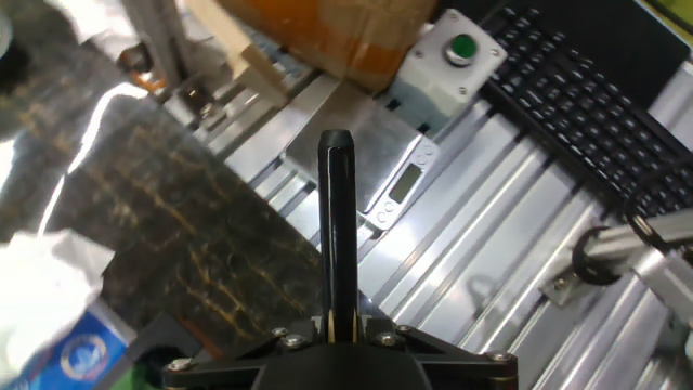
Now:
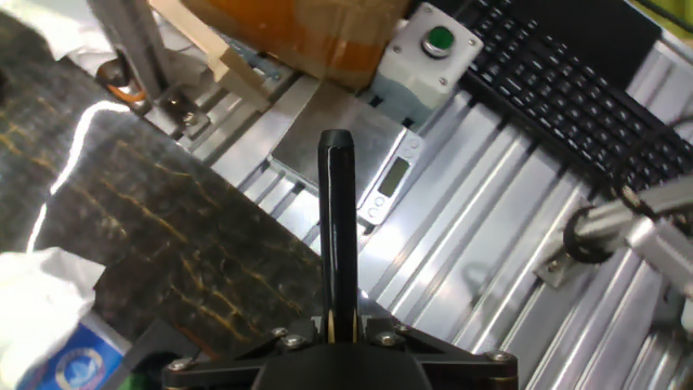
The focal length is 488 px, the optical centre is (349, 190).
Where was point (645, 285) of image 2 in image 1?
[651, 311]
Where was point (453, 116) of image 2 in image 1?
[470, 124]
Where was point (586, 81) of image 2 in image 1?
[609, 99]
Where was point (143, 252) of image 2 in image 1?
[152, 241]
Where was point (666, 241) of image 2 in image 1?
[675, 274]
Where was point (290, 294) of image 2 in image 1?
[294, 294]
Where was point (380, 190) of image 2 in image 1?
[391, 195]
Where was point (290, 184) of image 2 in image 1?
[301, 183]
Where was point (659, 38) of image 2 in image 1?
[687, 58]
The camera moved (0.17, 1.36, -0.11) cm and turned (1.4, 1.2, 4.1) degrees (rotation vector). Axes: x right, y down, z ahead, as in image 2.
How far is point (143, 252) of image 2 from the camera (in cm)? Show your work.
Same point in image 1: (152, 241)
Lens distortion: small
Without the rotation = (152, 241) rotated by (-1.4, -1.2, -4.1) degrees = (144, 268)
Shift in y = 268 - 252 = 16 px
Pixels from centre = 268 - 190 = 78 px
Depth = (focal length · move down - pixels from centre · move ahead) / shift = (488 · 1.36 - 78 · (-0.11)) / 16 = (663.68 - (-8.58)) / 16 = 672.26 / 16 = 42.0 cm
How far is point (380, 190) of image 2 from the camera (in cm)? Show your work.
Same point in image 1: (391, 195)
Lens distortion: small
Without the rotation = (391, 195) rotated by (-1.4, -1.2, -4.1) degrees = (381, 204)
Shift in y = 204 - 190 = 14 px
Pixels from centre = 204 - 190 = 14 px
Depth = (focal length · move down - pixels from centre · move ahead) / shift = (488 · 1.36 - 14 · (-0.11)) / 14 = (663.68 - (-1.54)) / 14 = 665.22 / 14 = 47.5 cm
